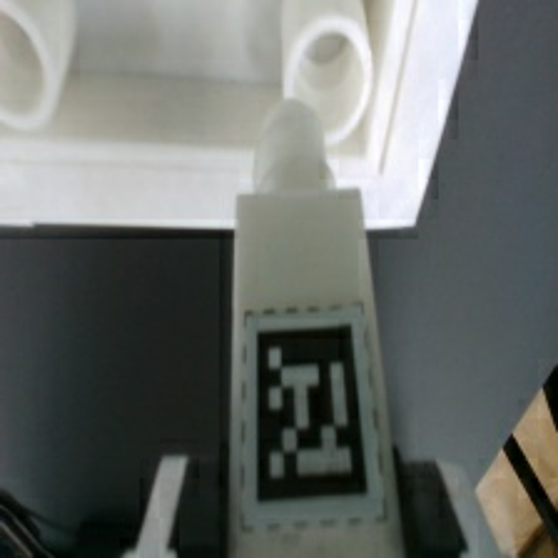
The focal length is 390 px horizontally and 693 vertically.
1. I need to know which is nearer the camera, point column 237, row 158 or point column 487, row 257.
[A] point column 487, row 257
[B] point column 237, row 158
[B] point column 237, row 158
2. How much further from the lens than point column 424, row 110 is point column 80, row 232?
[A] 7 centimetres
[B] 14 centimetres
[C] 10 centimetres
[D] 21 centimetres
[A] 7 centimetres
3. Based on this photo, what's the distance between point column 80, row 232 and point column 68, row 70?
[A] 3 centimetres
[B] 6 centimetres
[B] 6 centimetres
4. Point column 68, row 70 closer than point column 544, row 369?
[A] No
[B] Yes
[B] Yes
5. I'd like the distance from the camera to point column 439, row 130.
[A] 27 centimetres
[B] 9 centimetres
[C] 16 centimetres
[C] 16 centimetres
